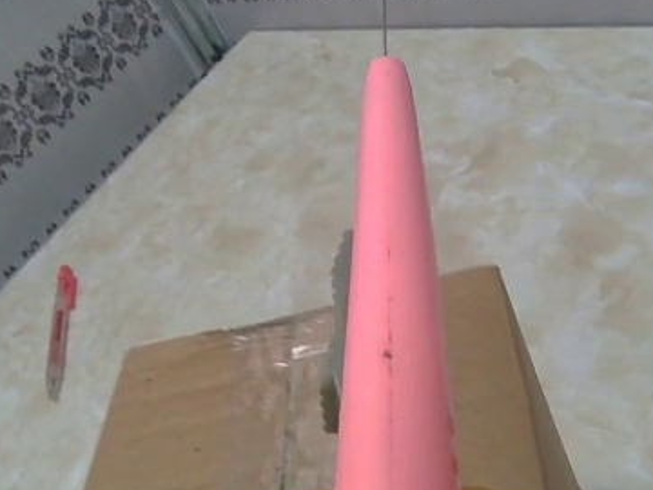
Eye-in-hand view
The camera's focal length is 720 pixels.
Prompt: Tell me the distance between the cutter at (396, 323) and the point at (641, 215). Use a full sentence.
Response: The vector from the cutter at (396, 323) to the point at (641, 215) has a length of 363 millimeters.

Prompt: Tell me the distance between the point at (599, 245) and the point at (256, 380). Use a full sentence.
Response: The vector from the point at (599, 245) to the point at (256, 380) has a length of 261 millimeters.

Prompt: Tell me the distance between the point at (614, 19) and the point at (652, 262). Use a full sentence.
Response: The vector from the point at (614, 19) to the point at (652, 262) has a length of 244 millimeters.

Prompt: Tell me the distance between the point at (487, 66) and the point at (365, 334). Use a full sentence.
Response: The vector from the point at (487, 66) to the point at (365, 334) has a length of 523 millimeters.

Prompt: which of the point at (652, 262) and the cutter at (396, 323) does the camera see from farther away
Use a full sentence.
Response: Of the point at (652, 262) and the cutter at (396, 323), the one with the larger depth is the point at (652, 262).

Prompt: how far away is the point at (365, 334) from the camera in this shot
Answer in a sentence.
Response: The distance from the camera to the point at (365, 334) comes out to 90 millimeters.

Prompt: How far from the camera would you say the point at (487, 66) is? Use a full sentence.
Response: Relative to the camera, the point at (487, 66) sits at a depth of 573 millimeters.

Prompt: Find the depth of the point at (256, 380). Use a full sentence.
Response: From where the picture was taken, the point at (256, 380) is about 218 millimeters away.

